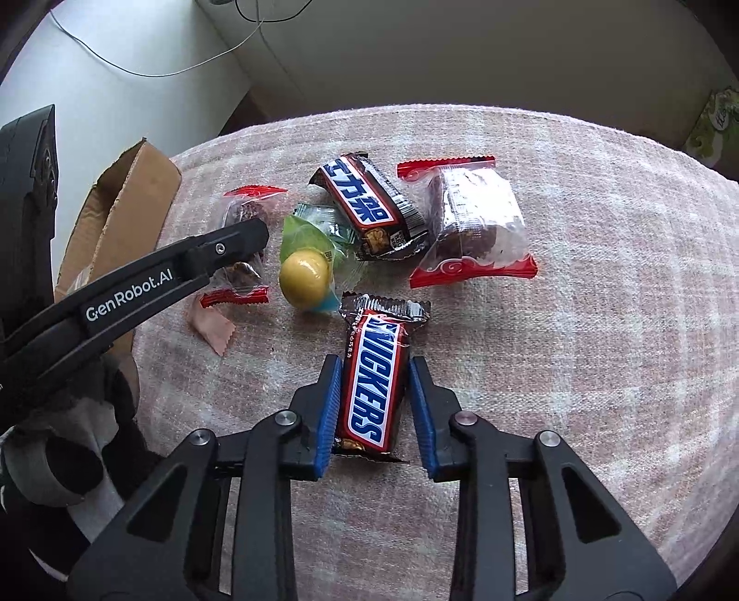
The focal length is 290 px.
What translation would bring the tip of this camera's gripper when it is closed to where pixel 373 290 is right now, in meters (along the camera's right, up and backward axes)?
(0.000, 0.038, -0.013)

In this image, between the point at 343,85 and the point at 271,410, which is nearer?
the point at 271,410

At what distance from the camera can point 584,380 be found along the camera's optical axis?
103mm

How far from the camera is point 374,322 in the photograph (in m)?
0.117

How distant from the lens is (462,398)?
117mm

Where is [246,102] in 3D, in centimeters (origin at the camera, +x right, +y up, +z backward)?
(-31.8, 48.2, -55.4)

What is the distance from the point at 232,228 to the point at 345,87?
55.3 centimetres

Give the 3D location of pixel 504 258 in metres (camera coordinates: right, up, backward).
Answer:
(0.053, 0.014, -0.104)

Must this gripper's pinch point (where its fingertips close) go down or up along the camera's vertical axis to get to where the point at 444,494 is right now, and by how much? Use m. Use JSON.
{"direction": "down", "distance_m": 0.056}

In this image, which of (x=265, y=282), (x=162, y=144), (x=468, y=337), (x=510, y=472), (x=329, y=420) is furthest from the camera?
(x=162, y=144)

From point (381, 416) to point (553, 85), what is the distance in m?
0.654

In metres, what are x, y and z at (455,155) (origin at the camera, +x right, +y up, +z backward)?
(0.052, 0.085, -0.156)

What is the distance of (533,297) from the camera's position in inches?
4.80

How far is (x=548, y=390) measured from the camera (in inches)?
4.23

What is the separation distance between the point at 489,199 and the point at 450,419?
86 millimetres

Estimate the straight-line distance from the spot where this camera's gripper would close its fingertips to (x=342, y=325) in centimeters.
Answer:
2.8

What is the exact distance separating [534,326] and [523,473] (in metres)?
0.075

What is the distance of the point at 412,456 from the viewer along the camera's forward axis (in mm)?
114

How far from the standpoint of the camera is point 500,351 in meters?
0.119

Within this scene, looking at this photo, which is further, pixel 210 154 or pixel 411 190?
pixel 210 154

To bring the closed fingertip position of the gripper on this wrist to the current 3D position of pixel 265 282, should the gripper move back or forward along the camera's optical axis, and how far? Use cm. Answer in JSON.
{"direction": "forward", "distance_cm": 3.1}

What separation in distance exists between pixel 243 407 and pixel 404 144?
7.46 inches

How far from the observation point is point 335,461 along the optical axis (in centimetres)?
12.0

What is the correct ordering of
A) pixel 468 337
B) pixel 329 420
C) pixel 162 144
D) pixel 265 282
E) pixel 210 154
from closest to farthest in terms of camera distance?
pixel 329 420 < pixel 468 337 < pixel 265 282 < pixel 210 154 < pixel 162 144

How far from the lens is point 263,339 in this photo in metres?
0.151

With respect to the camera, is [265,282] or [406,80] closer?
[265,282]

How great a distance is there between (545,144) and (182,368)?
11.35 inches
